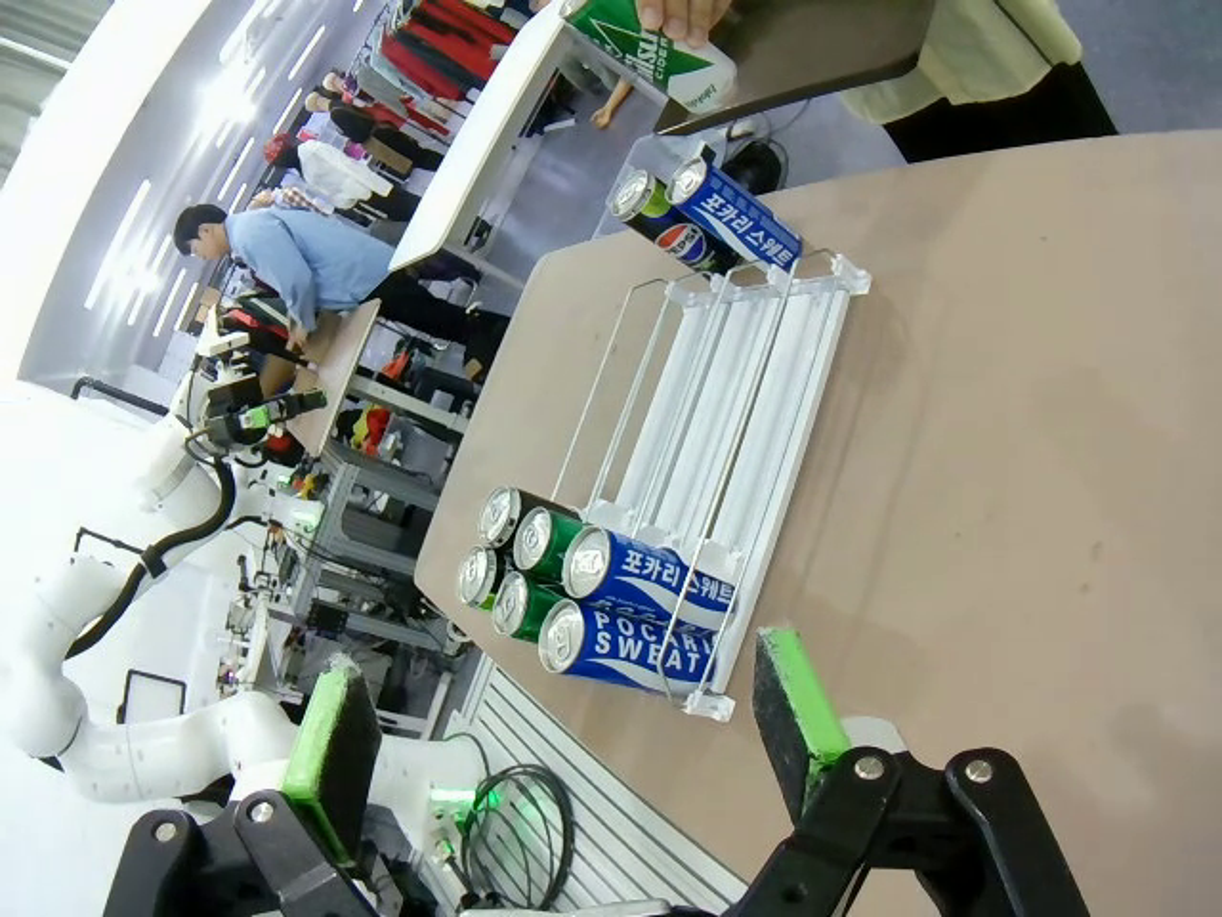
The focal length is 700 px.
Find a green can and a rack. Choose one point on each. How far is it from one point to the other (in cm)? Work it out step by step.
Green can: at (524, 606), depth ≈ 52.4 cm
Rack: at (722, 396), depth ≈ 63.1 cm
Difference across the image ≈ 24.1 cm
Depth difference = 63.1 - 52.4 = 10.7 cm
Distance = √(difference across the image² + depth difference²) = √(24.1² + 10.7²) = 26.4 cm
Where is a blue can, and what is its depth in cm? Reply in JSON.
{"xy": [707, 195], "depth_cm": 55.4}
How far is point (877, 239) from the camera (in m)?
0.547
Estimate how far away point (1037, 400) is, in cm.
38.9
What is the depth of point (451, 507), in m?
1.071
